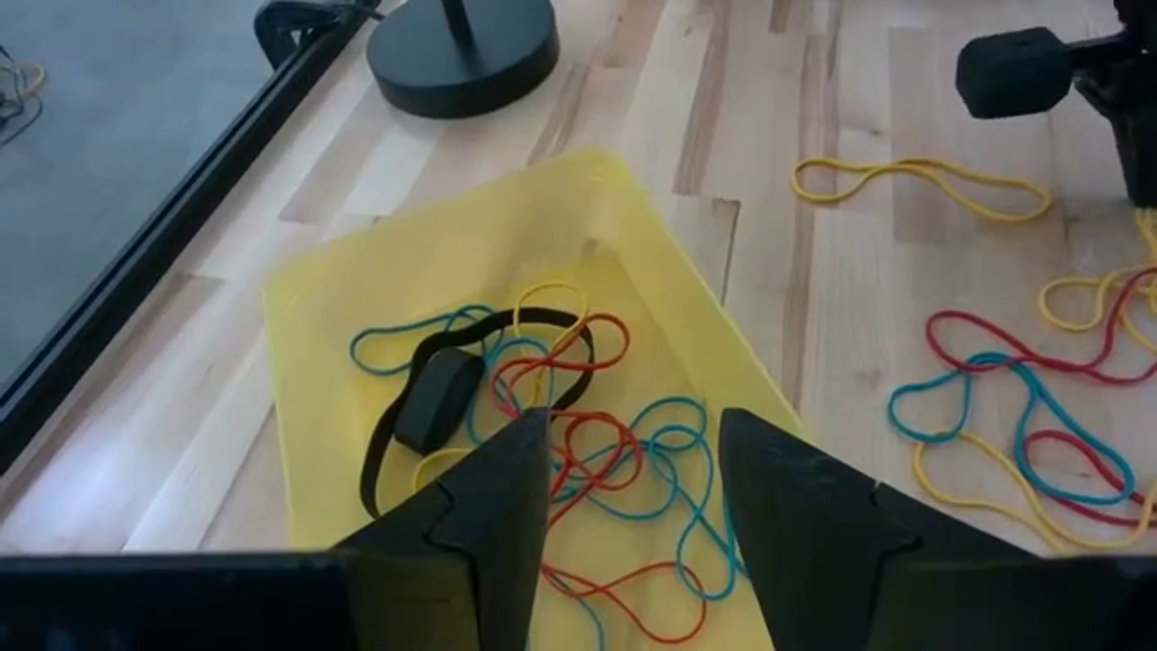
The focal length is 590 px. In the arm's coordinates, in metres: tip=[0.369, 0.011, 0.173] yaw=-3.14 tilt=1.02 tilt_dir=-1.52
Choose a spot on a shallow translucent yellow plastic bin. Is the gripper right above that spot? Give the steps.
Shallow translucent yellow plastic bin: pixel (561, 223)
Spot straight below the gripper: (640, 625)
Offset right in the image ≈ -0.034 m
Offset up in the image ≈ 0.203 m
Image right, in the arm's axes = (cos(yaw), sin(yaw)) = (cos(-3.14), sin(-3.14)) = (-1.000, -0.002)
Image up, in the arm's axes = (-sin(yaw), cos(yaw)) = (0.002, -1.000)
Move = offset right × image right + offset up × image up = -0.034 × (-1.000, -0.002) + 0.203 × (0.002, -1.000) = (0.034, -0.203) m
Goal = tip + move = (0.369, 0.011) + (0.034, -0.203) = (0.403, -0.192) m
Distance to move = √(0.034² + (-0.203)²) = 0.206 m
Lined up (within 0.02 m)? 0.206 ≥ 0.02, so no
